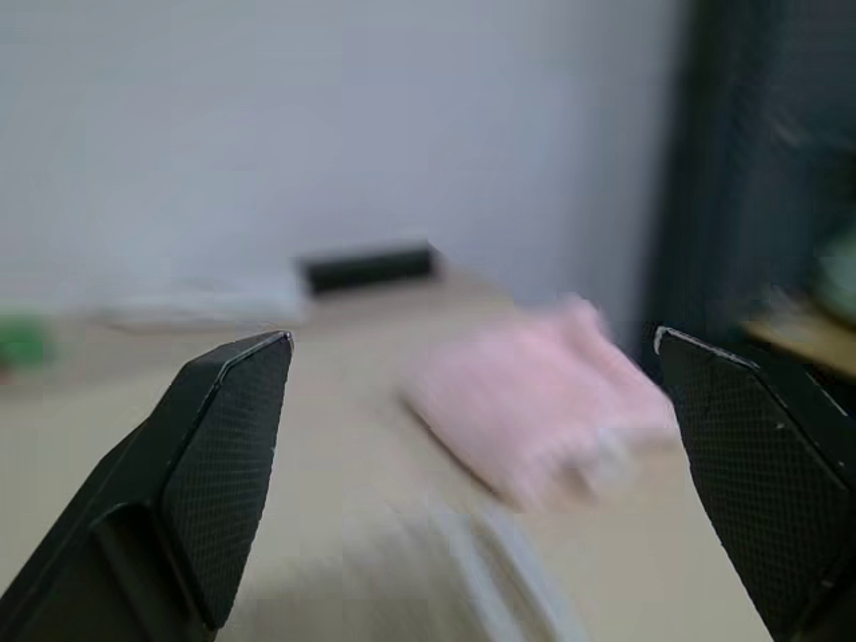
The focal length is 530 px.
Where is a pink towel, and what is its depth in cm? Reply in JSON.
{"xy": [537, 400], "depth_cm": 34.8}
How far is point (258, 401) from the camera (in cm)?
8.5
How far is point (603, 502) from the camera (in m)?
0.318
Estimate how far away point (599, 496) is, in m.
0.322
